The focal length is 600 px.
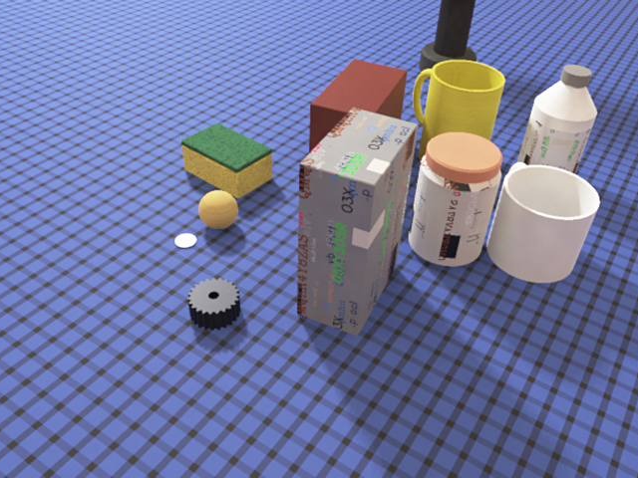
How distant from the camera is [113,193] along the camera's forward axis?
0.671 m

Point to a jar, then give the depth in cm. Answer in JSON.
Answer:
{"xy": [455, 198], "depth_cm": 53.7}

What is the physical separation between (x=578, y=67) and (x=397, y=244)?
297 mm

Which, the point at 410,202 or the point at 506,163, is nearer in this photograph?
the point at 410,202

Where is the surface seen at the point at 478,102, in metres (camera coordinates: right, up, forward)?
(0.177, 0.153, 0.660)

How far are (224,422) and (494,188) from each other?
0.310m

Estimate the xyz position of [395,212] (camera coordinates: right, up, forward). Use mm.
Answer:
(66, 23, 511)

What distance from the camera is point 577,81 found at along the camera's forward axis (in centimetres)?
62.9

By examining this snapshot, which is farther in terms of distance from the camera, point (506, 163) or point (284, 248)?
point (506, 163)

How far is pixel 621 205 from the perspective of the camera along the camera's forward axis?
0.690 m

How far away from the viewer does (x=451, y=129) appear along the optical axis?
0.687 metres

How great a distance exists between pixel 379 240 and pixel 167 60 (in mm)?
609

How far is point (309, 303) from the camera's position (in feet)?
1.718

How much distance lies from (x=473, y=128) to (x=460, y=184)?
177 millimetres

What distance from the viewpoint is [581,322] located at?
0.543 meters

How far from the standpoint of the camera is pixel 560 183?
0.602 meters

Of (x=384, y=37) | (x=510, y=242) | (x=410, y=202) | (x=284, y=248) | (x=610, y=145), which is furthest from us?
(x=384, y=37)

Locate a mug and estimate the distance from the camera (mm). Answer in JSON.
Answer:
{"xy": [534, 233], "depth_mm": 549}

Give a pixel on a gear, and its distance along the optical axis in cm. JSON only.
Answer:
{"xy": [214, 304], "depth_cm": 51.8}

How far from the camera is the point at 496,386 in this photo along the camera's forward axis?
0.485 m
